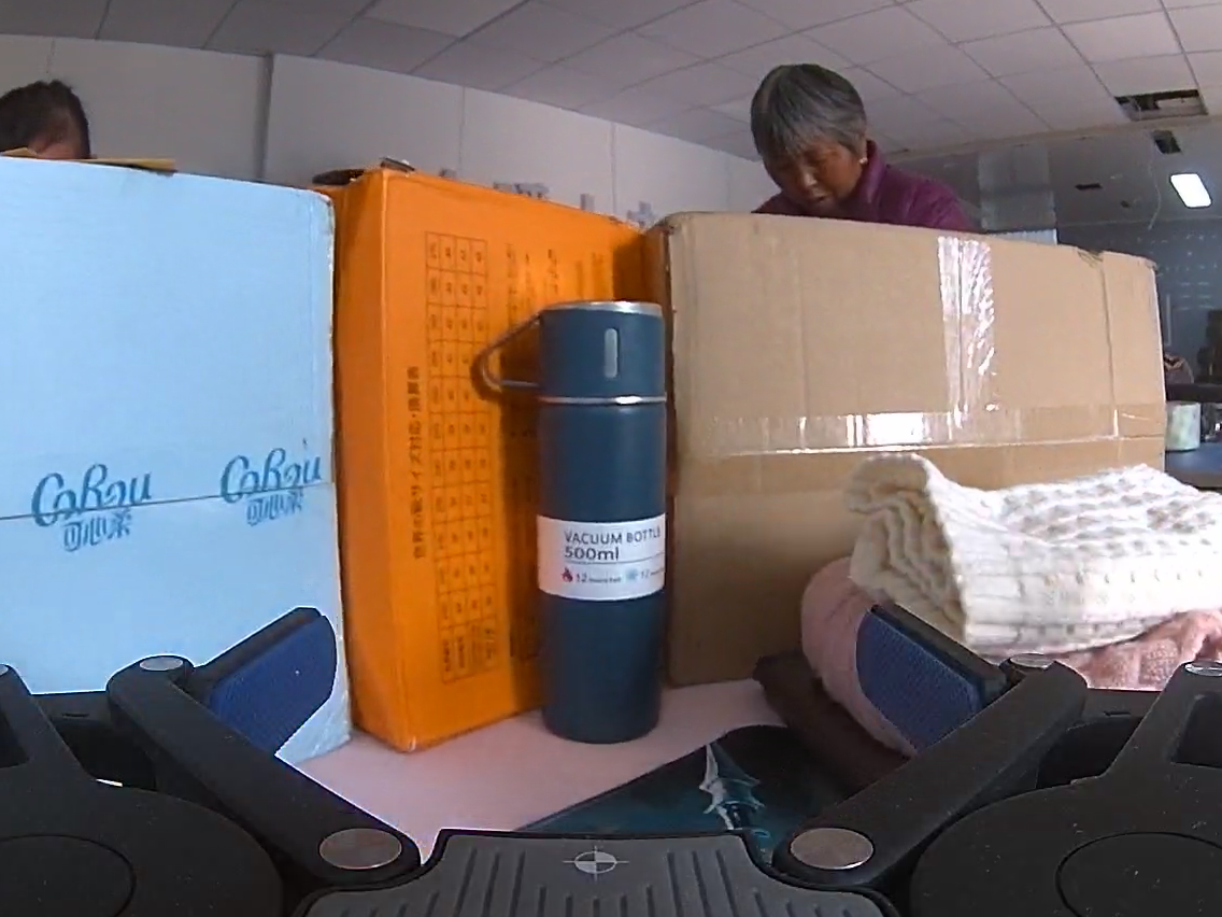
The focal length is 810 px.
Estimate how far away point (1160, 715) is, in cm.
7.2
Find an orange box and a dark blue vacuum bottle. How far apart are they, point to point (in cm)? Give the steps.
Orange box: pixel (437, 267), depth: about 39.1 cm
Dark blue vacuum bottle: pixel (605, 364), depth: about 38.2 cm
Gap across the image: about 9.7 cm
Depth gap = 39.1 - 38.2 = 0.9 cm
Total distance = sqrt(gap across the image^2 + depth gap^2) = sqrt(9.7^2 + 0.9^2) = 9.7 cm
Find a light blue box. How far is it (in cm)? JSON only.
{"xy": [37, 403], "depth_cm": 25.6}
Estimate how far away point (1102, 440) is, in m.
0.511
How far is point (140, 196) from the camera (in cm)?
28.8
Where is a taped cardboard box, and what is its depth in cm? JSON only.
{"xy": [825, 344], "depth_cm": 47.2}
